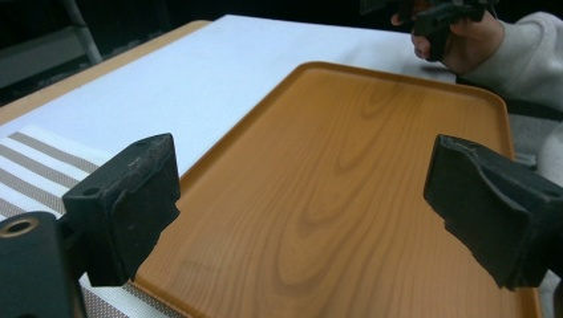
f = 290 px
Depth reading at the point at <53, 159>, in inches? Leave out the unit.
11.9

Would the point at <529, 186> be farther from the viewpoint than the point at <59, 102>?
Nope.

Depth of the point at <279, 166> from the viewer, in inches? Leave out the unit.
11.1

Can you tell if the point at <473, 276> is more than 10 inches away from the camera?
Nope.

